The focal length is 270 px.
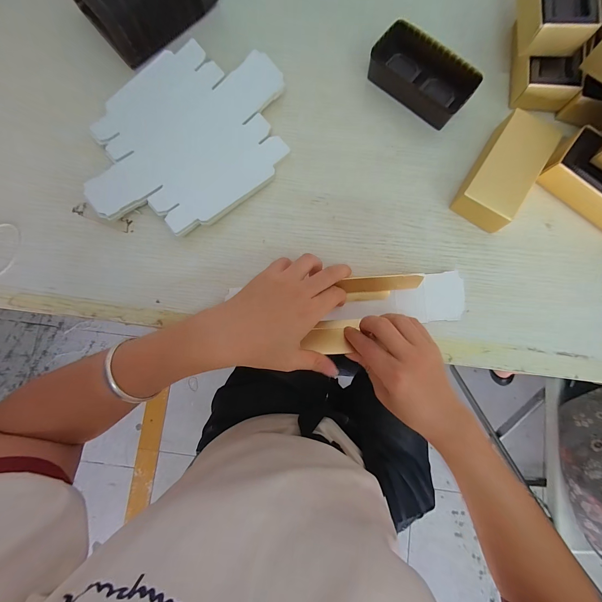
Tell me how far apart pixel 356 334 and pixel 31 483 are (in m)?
0.27

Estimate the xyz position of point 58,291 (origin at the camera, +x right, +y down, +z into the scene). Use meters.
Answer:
(-0.268, -0.011, 0.298)

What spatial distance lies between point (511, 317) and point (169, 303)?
1.210ft

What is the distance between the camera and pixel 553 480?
562mm

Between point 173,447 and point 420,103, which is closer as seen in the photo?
point 420,103

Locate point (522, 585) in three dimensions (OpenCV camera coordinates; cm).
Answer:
(19.5, 25.0, 23.7)

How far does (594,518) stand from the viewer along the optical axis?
490mm

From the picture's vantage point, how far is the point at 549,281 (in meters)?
0.29

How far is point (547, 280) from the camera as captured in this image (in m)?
0.29

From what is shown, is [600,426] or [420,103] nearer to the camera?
[420,103]

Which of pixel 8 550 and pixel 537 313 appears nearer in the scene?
pixel 8 550

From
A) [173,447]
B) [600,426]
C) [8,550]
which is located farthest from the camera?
[173,447]

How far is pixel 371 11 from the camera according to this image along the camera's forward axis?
0.33 metres

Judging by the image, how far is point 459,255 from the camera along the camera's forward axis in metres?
0.30

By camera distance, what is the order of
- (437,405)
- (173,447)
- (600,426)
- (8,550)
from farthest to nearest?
(173,447) → (600,426) → (437,405) → (8,550)

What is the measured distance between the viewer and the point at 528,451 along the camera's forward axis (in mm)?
928

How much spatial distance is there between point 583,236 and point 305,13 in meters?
0.41

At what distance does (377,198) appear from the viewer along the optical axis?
0.30m

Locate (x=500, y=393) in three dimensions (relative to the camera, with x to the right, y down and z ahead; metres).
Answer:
(0.688, 0.318, 0.930)

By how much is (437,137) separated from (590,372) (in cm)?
30.1

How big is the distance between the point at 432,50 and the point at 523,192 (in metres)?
0.19

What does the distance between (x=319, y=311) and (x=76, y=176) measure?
32.6cm

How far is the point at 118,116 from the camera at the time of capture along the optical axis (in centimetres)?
30.6
